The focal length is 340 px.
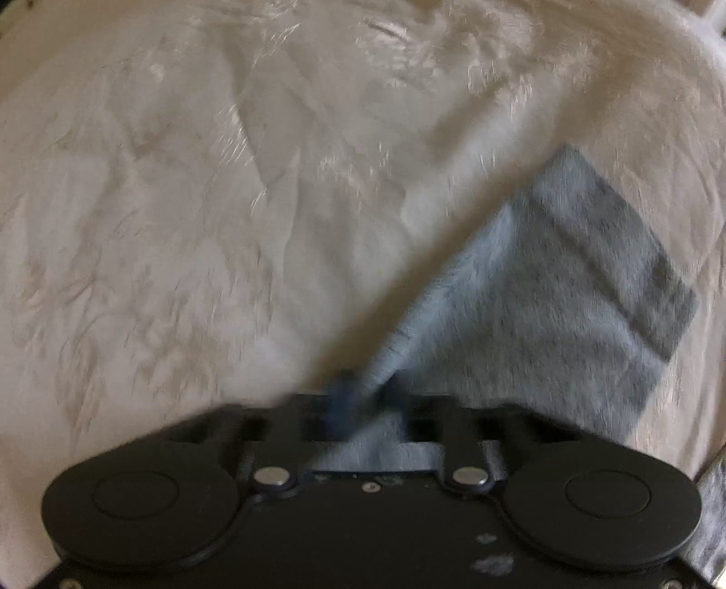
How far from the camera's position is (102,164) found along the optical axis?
6.49 inches

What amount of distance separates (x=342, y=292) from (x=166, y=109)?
18.4 cm

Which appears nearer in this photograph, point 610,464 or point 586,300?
point 610,464

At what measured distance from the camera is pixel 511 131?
0.165 m

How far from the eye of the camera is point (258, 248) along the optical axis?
14.9 centimetres

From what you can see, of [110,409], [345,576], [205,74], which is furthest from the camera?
[205,74]

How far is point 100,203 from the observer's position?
15.7 cm

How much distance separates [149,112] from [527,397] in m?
0.291

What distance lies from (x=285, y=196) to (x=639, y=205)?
206mm

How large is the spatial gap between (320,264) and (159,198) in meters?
0.106

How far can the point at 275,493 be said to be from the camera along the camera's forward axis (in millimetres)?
53

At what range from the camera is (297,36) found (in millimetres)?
175

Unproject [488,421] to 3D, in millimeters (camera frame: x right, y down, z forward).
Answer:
(30, 30, 80)

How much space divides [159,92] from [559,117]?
278mm

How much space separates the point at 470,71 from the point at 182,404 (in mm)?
245

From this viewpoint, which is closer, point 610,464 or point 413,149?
point 610,464

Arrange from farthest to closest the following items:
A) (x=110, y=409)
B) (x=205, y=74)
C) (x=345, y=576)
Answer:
(x=205, y=74) > (x=110, y=409) > (x=345, y=576)

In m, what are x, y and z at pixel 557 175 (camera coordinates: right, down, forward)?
(0.103, -0.071, 0.158)

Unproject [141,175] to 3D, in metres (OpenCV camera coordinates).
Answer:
(-0.140, -0.078, 0.161)

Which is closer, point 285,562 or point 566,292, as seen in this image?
point 285,562

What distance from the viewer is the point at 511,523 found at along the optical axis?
44 millimetres

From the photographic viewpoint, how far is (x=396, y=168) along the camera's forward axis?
6.22 inches

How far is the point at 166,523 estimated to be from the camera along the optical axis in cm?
3.9
